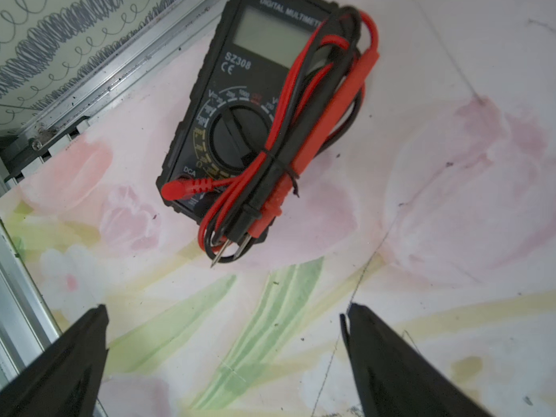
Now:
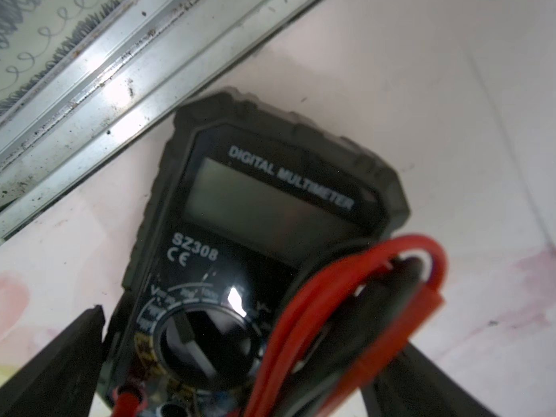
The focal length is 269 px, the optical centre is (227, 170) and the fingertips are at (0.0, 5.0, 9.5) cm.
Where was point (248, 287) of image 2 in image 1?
[267, 88]
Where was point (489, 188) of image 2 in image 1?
[425, 57]
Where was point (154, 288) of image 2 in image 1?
[210, 92]
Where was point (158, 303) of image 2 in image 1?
[212, 103]
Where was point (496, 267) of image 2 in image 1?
[442, 116]
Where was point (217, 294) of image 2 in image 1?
[249, 94]
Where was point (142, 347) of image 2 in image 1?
[197, 140]
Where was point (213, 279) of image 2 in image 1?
[247, 83]
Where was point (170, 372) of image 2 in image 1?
[213, 161]
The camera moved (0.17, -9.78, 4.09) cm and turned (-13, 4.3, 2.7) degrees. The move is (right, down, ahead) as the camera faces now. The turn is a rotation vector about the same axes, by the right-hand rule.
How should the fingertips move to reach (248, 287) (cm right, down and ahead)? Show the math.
Match in image 1: (267, 88)
Lens distortion: small
Without the rotation = (267, 88) rotated by (13, -4.3, -2.7) degrees = (244, 14)
Shift in y = 14 - 287 = -273 px
Pixels from centre = 14 - 170 = -156 px
Depth = (focal length * move down - pixels from centre * move ahead) / shift = (269 * (-9.78) - (-156) * 4.09) / (-273) = (-2630.82 - (-638.04)) / (-273) = -1992.78 / (-273) = 7.3 cm
Right of the camera: about 0.6 cm
Down from the camera: about 3.0 cm
From the fingertips = (right, down, depth) - fingertips = (0.6, 3.0, 7.3) - (0.0, 5.0, 9.5) = (0.6, -2.0, -2.2) cm
Between the fingers? no
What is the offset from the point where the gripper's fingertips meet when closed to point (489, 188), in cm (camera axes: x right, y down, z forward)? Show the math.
Match in image 1: (425, 57)
Lens distortion: small
Without the rotation = (425, 57) rotated by (13, -4.3, -2.7) degrees = (412, -25)
Shift in y = -25 - 188 = -213 px
Pixels from centre = -25 - 170 = -195 px
Depth = (focal length * move down - pixels from centre * move ahead) / shift = (269 * (-9.78) - (-195) * 4.09) / (-213) = (-2630.82 - (-797.55)) / (-213) = -1833.27 / (-213) = 8.6 cm
Right of the camera = (x - centre x) * depth / focal length = (489 - 227) * 8.6 / 269 = 8.4 cm
Down from the camera = (y - centre y) * depth / focal length = (188 - 170) * 8.6 / 269 = 0.6 cm
From the fingertips = (right, down, depth) - fingertips = (8.4, 0.6, 8.6) - (0.0, 5.0, 9.5) = (8.4, -4.4, -0.9) cm
Between the fingers? no
